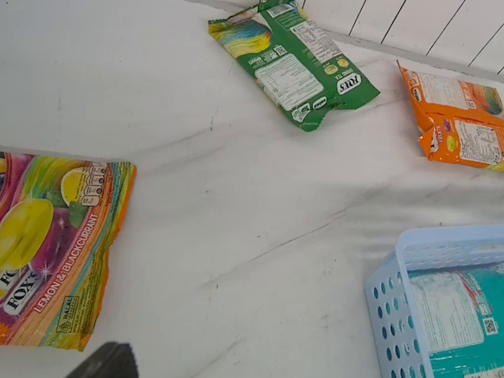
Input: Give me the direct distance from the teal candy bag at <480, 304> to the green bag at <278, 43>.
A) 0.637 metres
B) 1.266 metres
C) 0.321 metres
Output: C
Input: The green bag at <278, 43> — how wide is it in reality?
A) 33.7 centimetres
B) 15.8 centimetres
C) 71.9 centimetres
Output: B
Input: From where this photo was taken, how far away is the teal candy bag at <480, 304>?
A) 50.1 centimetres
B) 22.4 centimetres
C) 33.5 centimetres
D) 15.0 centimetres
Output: C
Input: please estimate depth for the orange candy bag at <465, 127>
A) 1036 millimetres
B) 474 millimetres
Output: B
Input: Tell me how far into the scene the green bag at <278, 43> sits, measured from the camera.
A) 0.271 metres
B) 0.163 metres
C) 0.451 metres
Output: C
